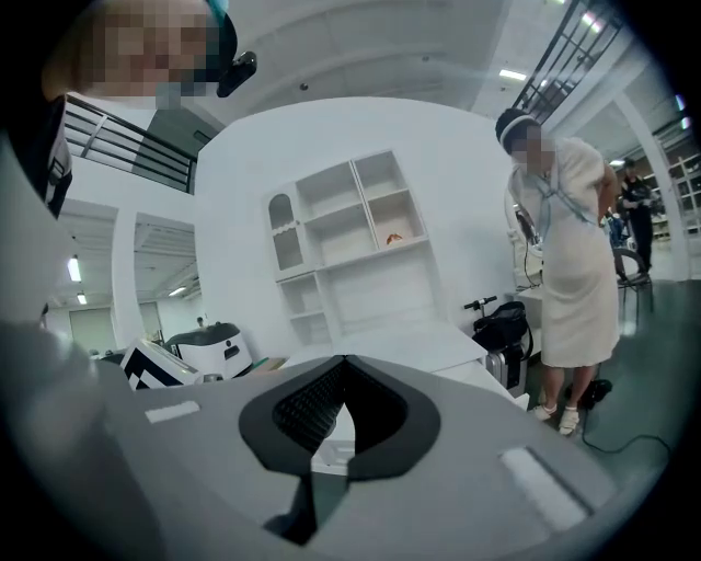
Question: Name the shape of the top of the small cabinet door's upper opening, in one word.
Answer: arched

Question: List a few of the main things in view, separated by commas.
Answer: shelves, black bag, railing, person in dress, cable

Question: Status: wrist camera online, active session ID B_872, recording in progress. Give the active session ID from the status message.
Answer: B_872

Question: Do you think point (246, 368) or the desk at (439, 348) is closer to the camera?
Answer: The desk at (439, 348)

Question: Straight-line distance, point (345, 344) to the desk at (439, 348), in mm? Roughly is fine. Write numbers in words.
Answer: Five hundred fifty-six millimetres

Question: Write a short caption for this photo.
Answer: Gripper facing a white shelving unit indoors

